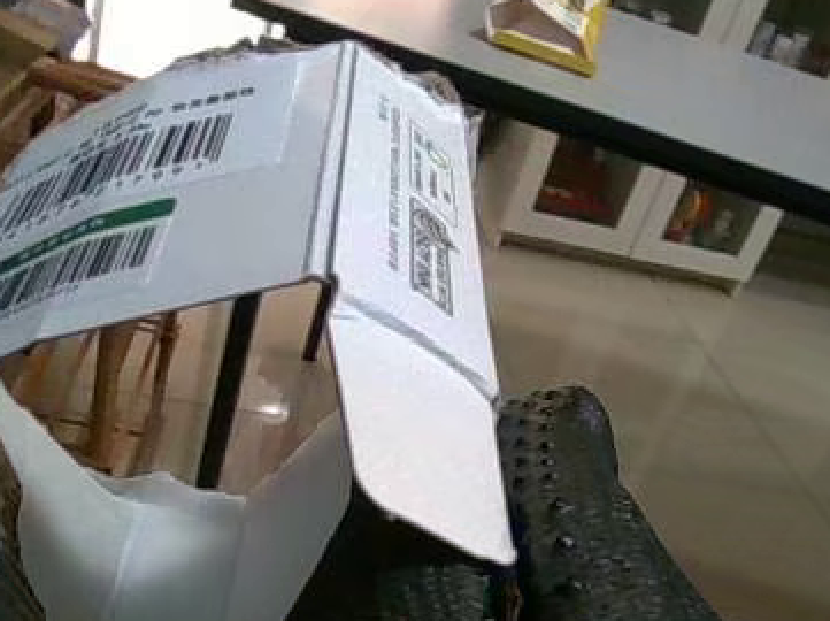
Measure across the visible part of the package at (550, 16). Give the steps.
Physical size ≈ 10.3 cm
Edges: (492, 2), (601, 29)
Apparent size = √((601 - 492)² + (29 - 2)²) = 112 px
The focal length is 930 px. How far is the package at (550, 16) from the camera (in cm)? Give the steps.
Depth = focal length · physical size / apparent size = 930 · 10.3 / 112 = 85.5 cm
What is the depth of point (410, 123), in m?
0.120
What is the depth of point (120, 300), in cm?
8.5
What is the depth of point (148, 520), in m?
0.144
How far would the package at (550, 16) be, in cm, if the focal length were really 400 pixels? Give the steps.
Depth = focal length · physical size / apparent size = 400 · 10.3 / 112 = 36.8 cm
